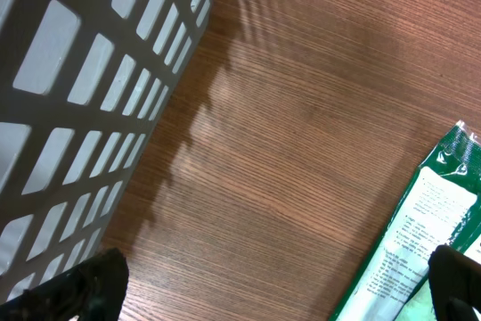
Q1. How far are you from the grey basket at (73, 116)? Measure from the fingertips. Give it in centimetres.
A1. Around 9.3 cm to the grey basket at (73, 116).

